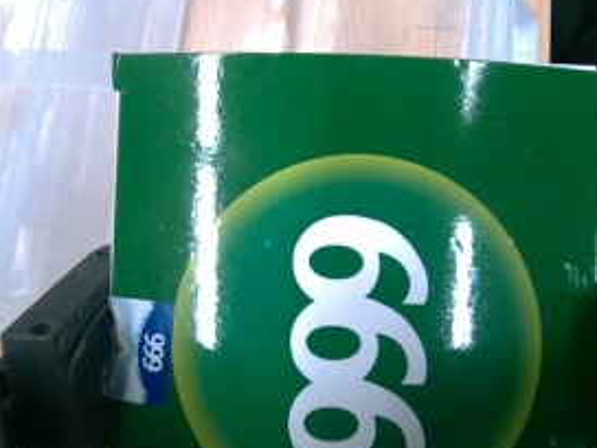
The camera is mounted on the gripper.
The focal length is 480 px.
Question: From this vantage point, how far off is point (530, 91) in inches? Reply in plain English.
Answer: About 3 inches.

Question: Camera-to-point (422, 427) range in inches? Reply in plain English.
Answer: Its depth is about 3 inches.

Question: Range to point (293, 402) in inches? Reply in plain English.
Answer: Estimated at 3 inches.

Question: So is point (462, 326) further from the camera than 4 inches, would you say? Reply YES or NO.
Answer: NO.

